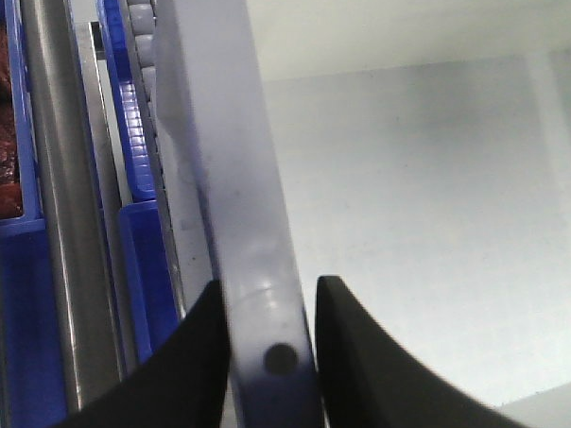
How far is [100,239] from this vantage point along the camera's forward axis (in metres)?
0.354

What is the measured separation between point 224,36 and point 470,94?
1.012ft

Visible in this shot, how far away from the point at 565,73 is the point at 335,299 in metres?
0.384

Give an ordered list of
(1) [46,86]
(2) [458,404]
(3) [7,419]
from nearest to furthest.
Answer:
(2) [458,404] < (3) [7,419] < (1) [46,86]

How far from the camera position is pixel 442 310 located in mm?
329

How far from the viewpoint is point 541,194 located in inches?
14.33

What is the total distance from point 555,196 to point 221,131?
1.149 feet

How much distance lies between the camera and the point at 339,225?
318 millimetres

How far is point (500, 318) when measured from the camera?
1.113 ft

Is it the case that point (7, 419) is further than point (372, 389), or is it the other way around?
point (7, 419)

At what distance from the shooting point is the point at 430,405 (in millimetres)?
67

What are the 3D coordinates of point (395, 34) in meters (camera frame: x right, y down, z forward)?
(0.070, -0.114, 0.292)

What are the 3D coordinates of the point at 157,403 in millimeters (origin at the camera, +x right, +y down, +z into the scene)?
(-18, 27, 67)

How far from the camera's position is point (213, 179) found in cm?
9.4

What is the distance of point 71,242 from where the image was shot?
34.3cm

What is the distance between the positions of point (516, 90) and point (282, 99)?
0.195 metres

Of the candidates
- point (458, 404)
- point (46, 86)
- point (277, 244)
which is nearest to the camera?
point (458, 404)

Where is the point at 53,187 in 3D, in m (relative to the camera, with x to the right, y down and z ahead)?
(-0.179, -0.020, 0.355)

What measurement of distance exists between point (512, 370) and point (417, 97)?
20.6cm

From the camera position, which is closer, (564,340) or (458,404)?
(458,404)

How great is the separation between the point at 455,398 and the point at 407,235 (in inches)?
10.51

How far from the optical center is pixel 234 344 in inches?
3.64

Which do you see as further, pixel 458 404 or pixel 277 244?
pixel 277 244
